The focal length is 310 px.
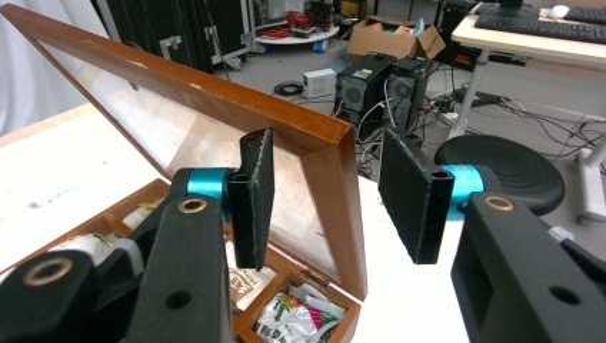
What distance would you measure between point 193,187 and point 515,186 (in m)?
0.860

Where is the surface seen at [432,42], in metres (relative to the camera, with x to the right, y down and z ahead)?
(0.988, -0.986, 2.337)

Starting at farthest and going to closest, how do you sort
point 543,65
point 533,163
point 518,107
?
point 518,107 > point 543,65 > point 533,163

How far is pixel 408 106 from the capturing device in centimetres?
161.8

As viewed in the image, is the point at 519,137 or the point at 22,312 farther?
the point at 519,137

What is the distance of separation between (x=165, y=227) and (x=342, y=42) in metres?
3.262

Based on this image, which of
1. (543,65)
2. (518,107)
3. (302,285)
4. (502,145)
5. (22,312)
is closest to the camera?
(22,312)

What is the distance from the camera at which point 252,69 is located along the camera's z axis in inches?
99.44

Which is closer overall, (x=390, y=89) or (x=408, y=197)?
(x=408, y=197)

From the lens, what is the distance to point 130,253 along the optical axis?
0.235 ft

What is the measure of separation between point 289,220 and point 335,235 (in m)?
0.042

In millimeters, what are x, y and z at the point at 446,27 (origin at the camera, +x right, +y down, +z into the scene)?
(1112, -1109, 2366)

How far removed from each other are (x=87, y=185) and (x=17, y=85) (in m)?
1.398

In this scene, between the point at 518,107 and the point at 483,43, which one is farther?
the point at 518,107

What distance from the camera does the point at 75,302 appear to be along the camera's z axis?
5.3 centimetres

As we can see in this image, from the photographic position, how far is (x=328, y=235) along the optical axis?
0.586 ft

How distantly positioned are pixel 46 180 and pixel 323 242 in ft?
1.440

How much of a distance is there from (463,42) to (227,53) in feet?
6.024

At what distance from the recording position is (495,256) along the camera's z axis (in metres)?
0.061

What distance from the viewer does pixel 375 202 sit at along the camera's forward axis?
0.396m

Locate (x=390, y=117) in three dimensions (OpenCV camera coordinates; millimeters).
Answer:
(467, -285, 1626)

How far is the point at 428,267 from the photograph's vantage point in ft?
1.048

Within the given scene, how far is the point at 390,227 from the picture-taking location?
36.1cm
